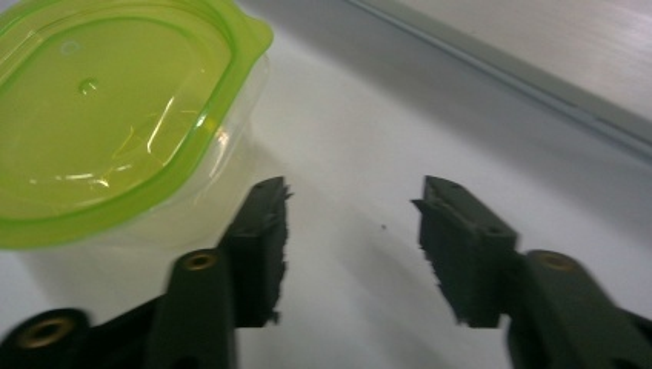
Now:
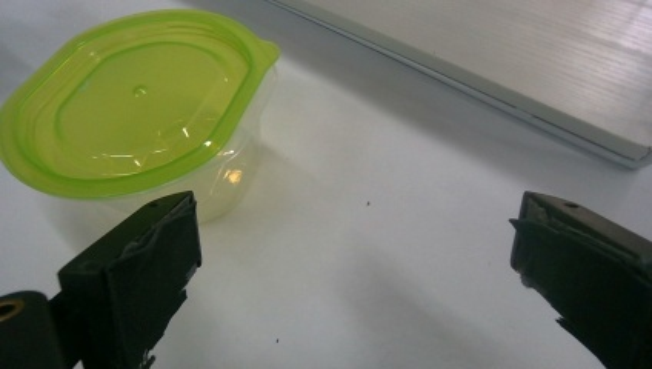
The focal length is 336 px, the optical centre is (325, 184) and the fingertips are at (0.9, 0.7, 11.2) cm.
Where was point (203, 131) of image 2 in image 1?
[178, 134]
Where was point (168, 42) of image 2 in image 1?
[124, 17]
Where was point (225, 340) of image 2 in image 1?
out of view
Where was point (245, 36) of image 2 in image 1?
[225, 8]
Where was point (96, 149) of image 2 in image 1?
[43, 172]
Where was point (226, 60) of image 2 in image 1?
[202, 40]
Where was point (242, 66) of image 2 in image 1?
[223, 49]
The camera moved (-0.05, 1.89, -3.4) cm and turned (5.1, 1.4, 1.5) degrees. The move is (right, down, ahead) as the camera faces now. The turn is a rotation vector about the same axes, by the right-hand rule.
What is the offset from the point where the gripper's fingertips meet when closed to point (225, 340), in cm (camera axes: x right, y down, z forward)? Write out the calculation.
Same point in image 1: out of view, so can't triangulate
Estimated depth ≈ 14.1 cm
Right of the camera = (x - centre x) · depth / focal length = (225 - 325) · 14.1 / 336 = -4.2 cm
Down from the camera = (y - centre y) · depth / focal length = (340 - 184) · 14.1 / 336 = 6.5 cm
From the fingertips = (right, down, depth) - fingertips = (-4.2, 6.5, 14.1) - (0.9, 0.7, 11.2) = (-5.1, 5.8, 2.9) cm
Would closing now pinch that exact spot? no
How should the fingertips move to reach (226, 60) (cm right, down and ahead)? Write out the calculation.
Same point in image 1: (202, 40)
Lens distortion: small
Without the rotation = (202, 40) rotated by (-5.1, -1.4, -1.5) degrees = (194, 76)
Shift in x = 194 - 226 = -32 px
Pixels from centre = 194 - 325 = -131 px
Depth = (focal length · move right - pixels from centre · move ahead) / shift = (336 · (-0.05) - (-131) · (-3.4)) / (-32) = (-16.8 - 445.4) / (-32) = -462.2 / (-32) = 14.4 cm
Right of the camera = (x - centre x) · depth / focal length = (226 - 325) · 14.4 / 336 = -4.2 cm
Down from the camera = (y - centre y) · depth / focal length = (60 - 184) · 14.4 / 336 = -5.3 cm
From the fingertips = (right, down, depth) - fingertips = (-4.2, -5.3, 14.4) - (0.9, 0.7, 11.2) = (-5.1, -6.0, 3.2) cm
Would closing now pinch that exact spot? no
